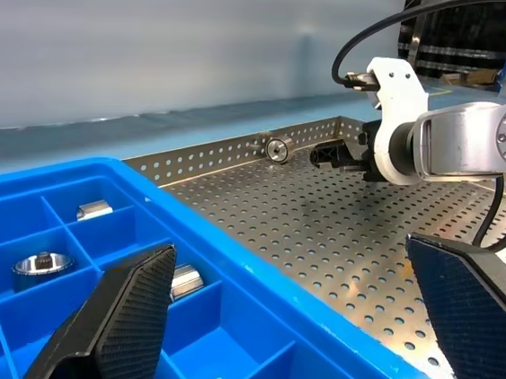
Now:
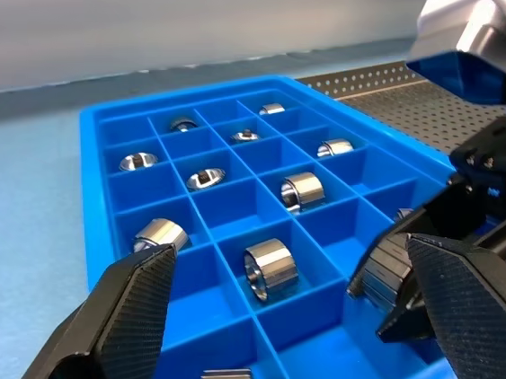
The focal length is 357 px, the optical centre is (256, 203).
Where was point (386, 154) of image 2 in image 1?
[247, 296]
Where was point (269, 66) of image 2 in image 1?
[114, 132]
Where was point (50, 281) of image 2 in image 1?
out of view
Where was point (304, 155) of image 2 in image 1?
hidden
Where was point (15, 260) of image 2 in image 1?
out of view
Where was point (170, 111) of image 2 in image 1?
out of view
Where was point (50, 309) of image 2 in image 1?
out of view
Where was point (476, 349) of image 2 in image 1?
on the gripper
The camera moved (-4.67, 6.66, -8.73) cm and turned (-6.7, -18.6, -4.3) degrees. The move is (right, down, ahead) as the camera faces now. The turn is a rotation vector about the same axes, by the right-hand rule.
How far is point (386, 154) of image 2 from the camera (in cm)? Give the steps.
In image 1: (247, 296)
Lens distortion: small
With the camera's turn undone = (247, 296) rotated by (6.7, 18.6, 4.3) degrees = (359, 259)
Parallax in y = 259 - 154 = 105 px
Pixels from centre = 259 - 203 = 56 px
Depth = (focal length * move down - pixels from centre * move ahead) / parallax = (357 * 6.66 - 56 * (-8.73)) / 105 = (2377.62 - (-488.88)) / 105 = 2866.5 / 105 = 27.3 cm
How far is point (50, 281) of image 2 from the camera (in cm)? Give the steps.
In image 1: out of view, so can't triangulate
Depth by eye: about 24.4 cm
